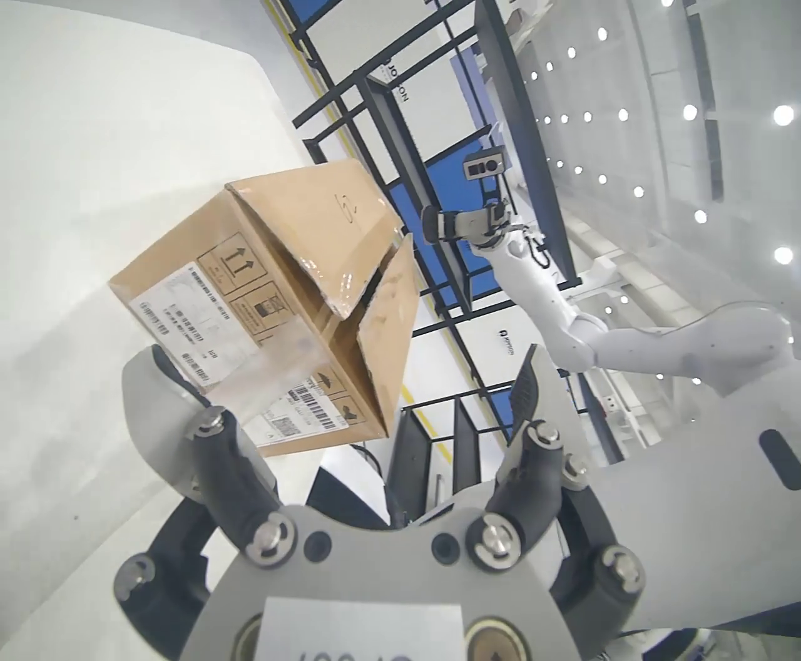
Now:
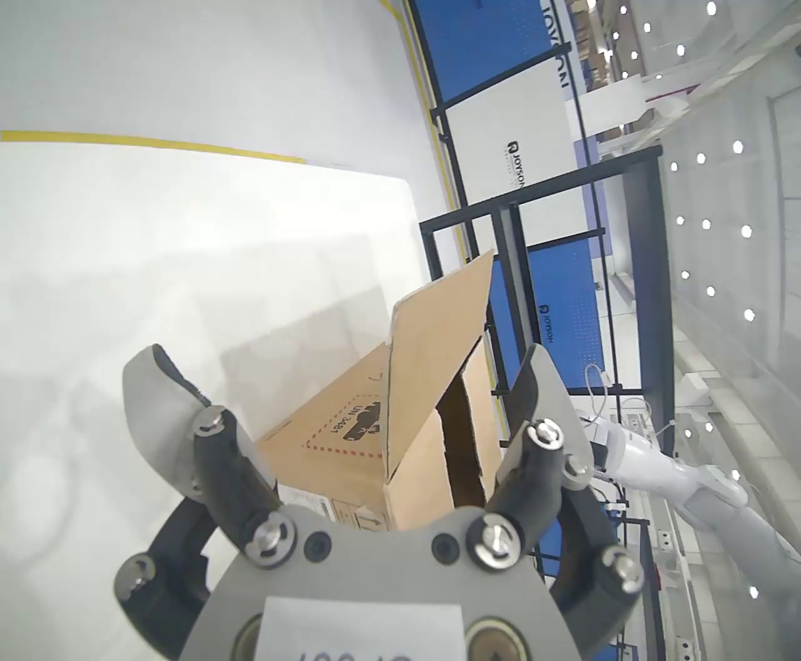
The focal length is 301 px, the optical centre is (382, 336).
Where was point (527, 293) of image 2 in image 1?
[427, 187]
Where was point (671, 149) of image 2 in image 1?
[543, 49]
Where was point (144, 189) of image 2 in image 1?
out of view
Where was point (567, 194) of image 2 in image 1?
[454, 104]
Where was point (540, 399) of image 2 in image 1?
on the gripper
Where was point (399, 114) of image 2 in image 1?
[262, 46]
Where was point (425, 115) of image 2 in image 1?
[293, 46]
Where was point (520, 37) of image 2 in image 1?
out of view
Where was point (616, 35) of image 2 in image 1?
out of view
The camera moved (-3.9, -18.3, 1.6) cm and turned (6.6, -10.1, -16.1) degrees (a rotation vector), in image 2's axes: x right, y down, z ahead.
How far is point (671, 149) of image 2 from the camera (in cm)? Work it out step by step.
Match in image 1: (543, 49)
Lens distortion: too large to triangulate
Estimated depth ≈ 394.7 cm
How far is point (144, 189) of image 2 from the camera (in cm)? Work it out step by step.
Match in image 1: out of view, so can't triangulate
Estimated depth ≈ 22.8 cm
